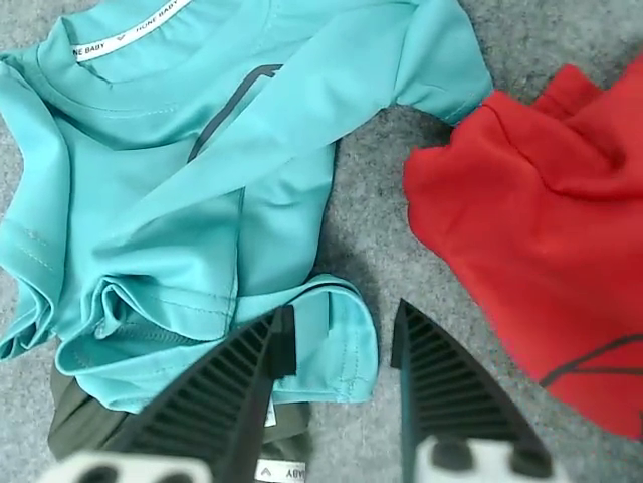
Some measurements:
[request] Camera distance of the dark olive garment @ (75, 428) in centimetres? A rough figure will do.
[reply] Around 22 cm.
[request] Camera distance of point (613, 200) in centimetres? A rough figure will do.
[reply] Around 20 cm.
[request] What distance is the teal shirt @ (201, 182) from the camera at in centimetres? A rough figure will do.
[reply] Around 20 cm.
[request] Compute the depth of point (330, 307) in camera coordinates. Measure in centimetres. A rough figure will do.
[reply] Around 23 cm.
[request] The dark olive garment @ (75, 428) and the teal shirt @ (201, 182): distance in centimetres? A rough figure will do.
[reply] Around 13 cm.
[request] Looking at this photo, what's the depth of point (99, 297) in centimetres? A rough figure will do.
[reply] Around 19 cm.
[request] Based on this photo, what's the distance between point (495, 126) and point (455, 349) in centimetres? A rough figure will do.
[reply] Around 12 cm.
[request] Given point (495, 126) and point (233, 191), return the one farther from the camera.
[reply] Point (233, 191).
